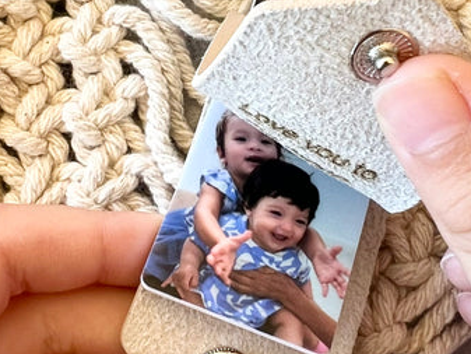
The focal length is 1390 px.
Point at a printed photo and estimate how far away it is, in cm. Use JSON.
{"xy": [259, 235], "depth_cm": 23.2}
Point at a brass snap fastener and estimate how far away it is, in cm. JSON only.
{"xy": [382, 53], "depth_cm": 20.2}
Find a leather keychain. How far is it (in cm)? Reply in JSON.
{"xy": [290, 177], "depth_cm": 23.3}
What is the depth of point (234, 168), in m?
0.234
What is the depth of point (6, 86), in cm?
25.4
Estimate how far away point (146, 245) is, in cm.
23.9
